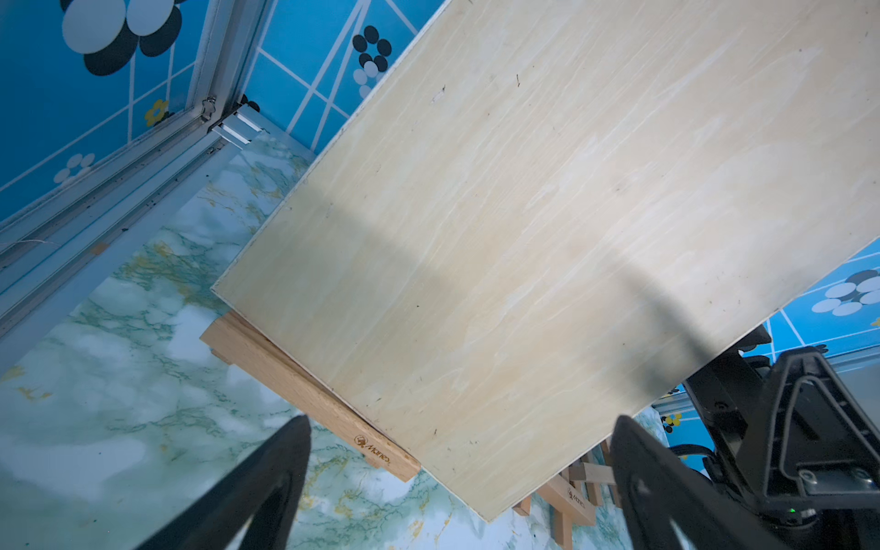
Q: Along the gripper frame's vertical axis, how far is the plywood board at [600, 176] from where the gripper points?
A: 4.6 cm up
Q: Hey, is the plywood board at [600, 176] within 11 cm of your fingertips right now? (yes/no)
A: no
